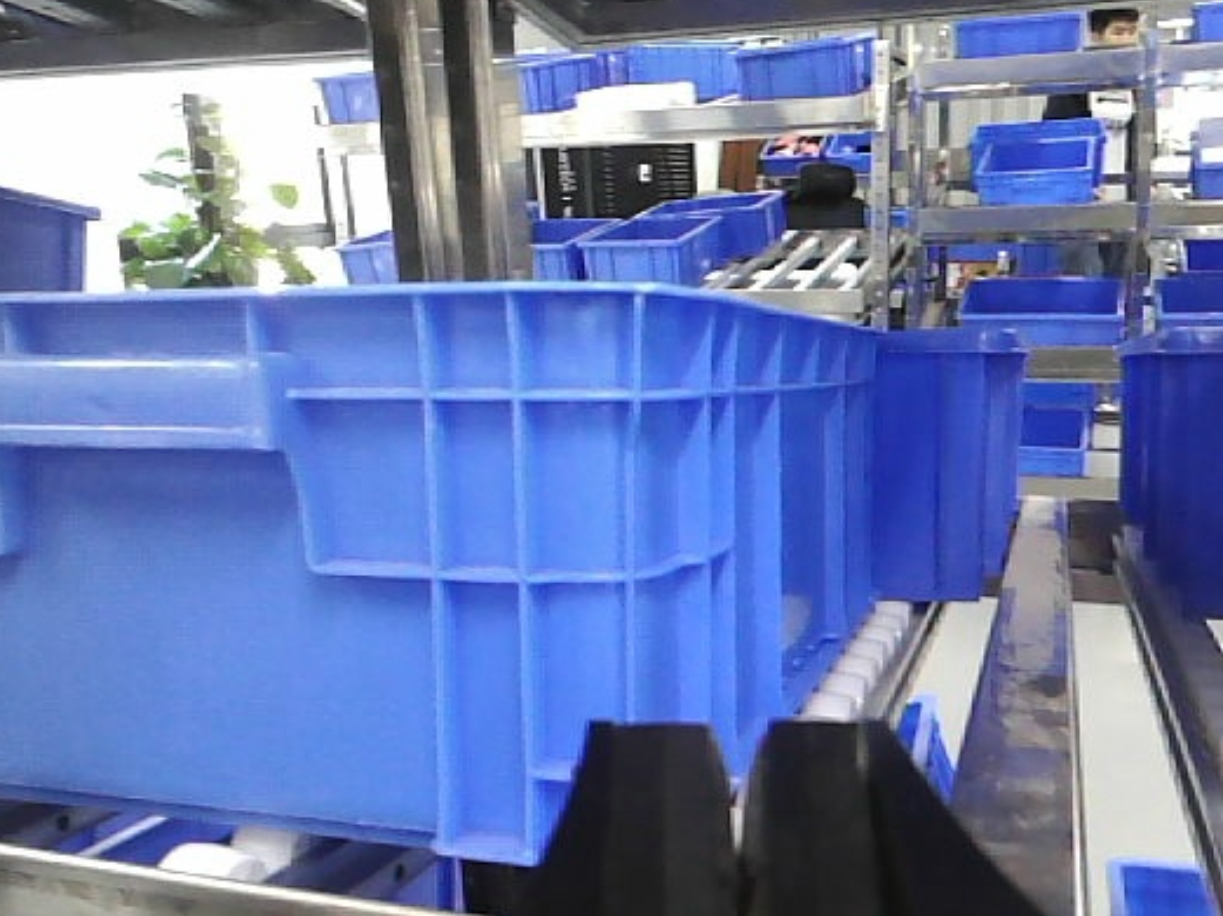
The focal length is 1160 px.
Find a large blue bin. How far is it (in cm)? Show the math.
Pixel: (949, 381)
Edges: (936, 599), (953, 329)
Span in pixels = √((953 - 936)² + (599 - 329)²) = 271 px
Actual span ≈ 17.1 cm
Depth = focal length × actual span / span in pixels = 1160 × 17.1 / 271 = 73.2 cm
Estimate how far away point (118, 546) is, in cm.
37.0
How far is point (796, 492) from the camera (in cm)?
51.6
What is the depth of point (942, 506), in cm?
72.7
